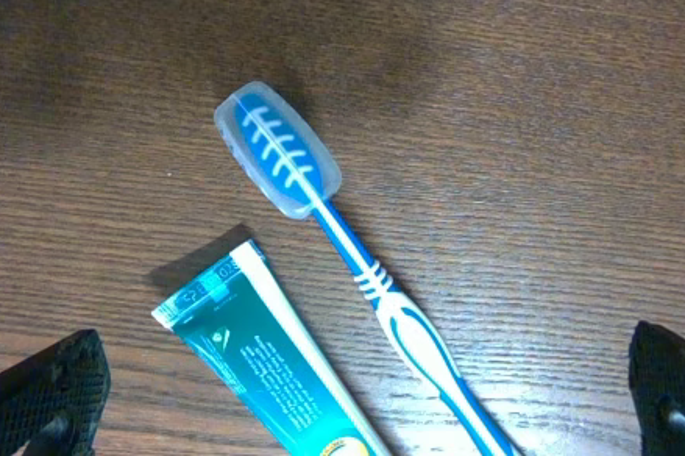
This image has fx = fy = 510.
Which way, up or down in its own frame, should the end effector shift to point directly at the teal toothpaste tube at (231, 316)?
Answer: In gripper coordinates, pointing straight at the teal toothpaste tube at (231, 316) requires the gripper to move down.
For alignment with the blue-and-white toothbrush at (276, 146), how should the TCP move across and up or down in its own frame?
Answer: You'd move 1.9 cm to the left and 2.4 cm up.
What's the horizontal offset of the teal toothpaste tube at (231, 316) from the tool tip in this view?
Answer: That's 3.4 cm to the left.
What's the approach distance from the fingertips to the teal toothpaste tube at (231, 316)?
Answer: The teal toothpaste tube at (231, 316): 4.3 cm.
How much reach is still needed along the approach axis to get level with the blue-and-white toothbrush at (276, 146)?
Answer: About 4.7 cm.
